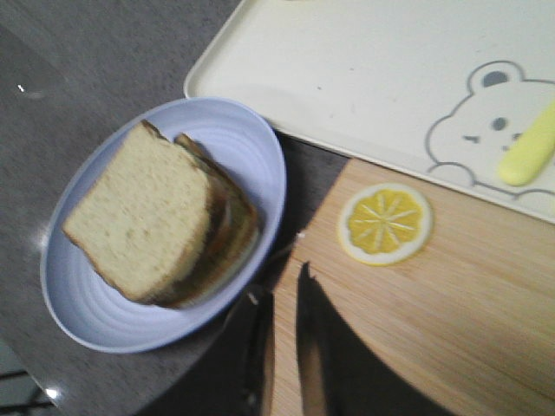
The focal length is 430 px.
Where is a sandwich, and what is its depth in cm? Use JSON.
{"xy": [165, 225], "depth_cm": 29.0}
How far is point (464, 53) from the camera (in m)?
0.329
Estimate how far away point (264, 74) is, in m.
0.406
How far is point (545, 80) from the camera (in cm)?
29.3
